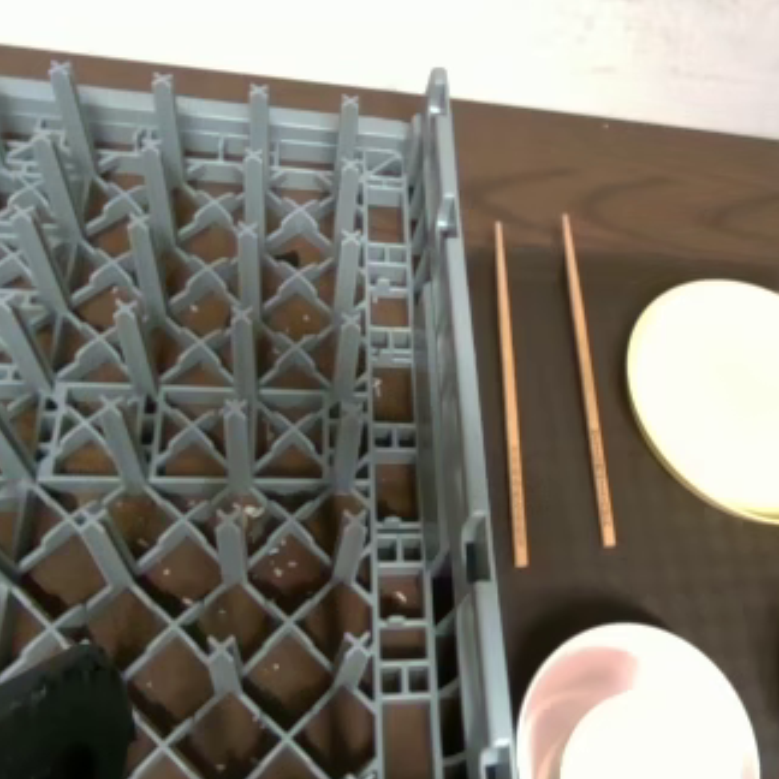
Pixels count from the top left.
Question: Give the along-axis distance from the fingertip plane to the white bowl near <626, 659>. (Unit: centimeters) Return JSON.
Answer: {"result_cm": 22.8}

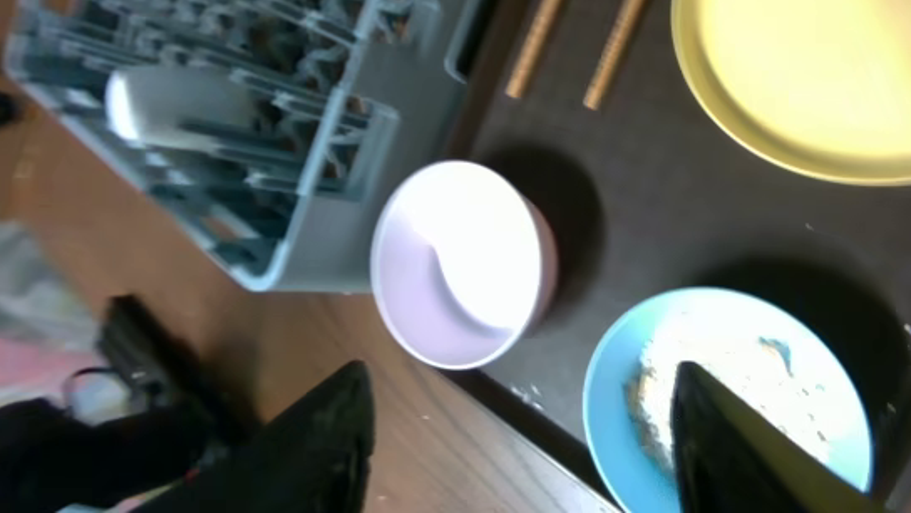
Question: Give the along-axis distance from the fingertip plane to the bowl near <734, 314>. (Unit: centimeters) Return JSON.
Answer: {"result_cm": 15.0}

